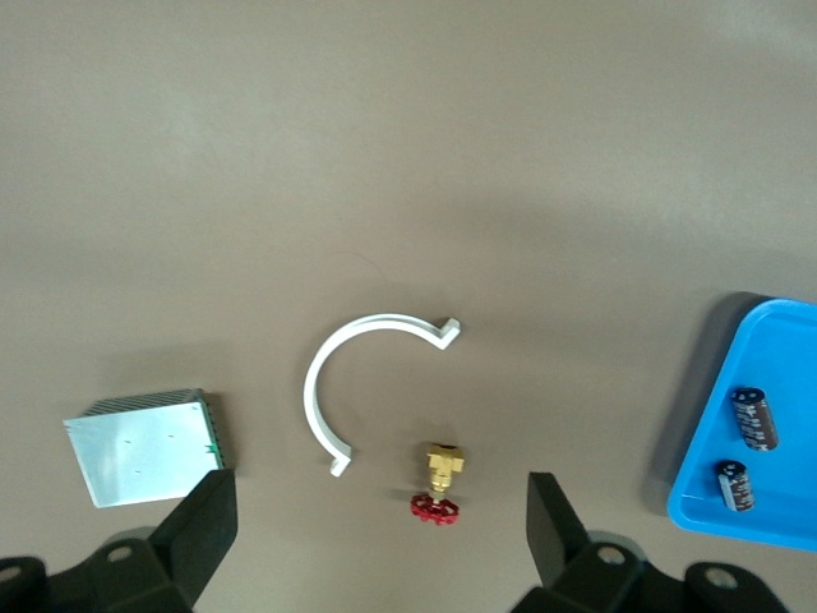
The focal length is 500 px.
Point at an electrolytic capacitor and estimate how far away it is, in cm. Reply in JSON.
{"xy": [753, 411], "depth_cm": 49.2}
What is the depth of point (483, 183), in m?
0.45
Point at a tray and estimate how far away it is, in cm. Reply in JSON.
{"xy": [772, 351], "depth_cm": 50.8}
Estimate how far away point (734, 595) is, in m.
0.09
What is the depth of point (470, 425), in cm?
51.9
